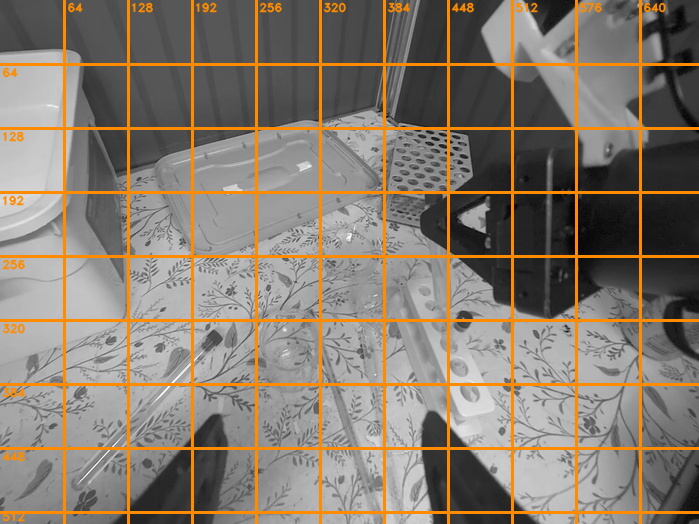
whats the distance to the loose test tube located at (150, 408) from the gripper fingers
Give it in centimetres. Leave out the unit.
26.6
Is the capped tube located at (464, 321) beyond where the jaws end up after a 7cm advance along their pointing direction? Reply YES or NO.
YES.
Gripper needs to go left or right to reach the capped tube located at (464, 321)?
right
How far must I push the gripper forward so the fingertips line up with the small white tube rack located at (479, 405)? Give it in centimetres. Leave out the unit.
11.9
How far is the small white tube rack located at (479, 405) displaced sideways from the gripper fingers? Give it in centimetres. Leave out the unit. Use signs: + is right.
+14.3
